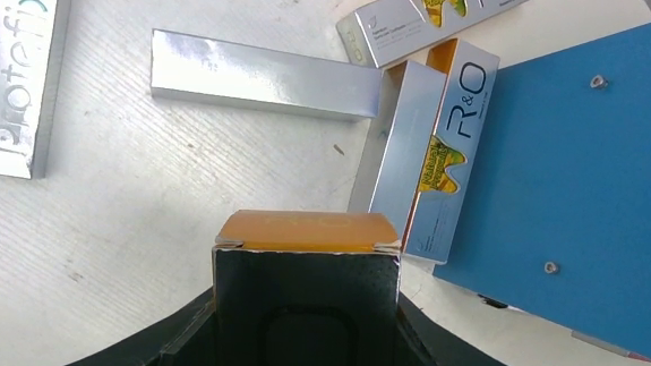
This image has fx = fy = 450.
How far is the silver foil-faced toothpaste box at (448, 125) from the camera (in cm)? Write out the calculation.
True size ≈ 18.2 cm
Edge pixels: (418, 256), (467, 43)
Size in pixels = sqrt((467 - 418)^2 + (256 - 43)^2) = 219 px
Depth = focal length * true size / size in pixels = 450 * 18.2 / 219 = 37.4 cm
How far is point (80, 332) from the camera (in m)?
0.337
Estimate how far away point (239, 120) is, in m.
0.355
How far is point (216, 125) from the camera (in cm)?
34.9
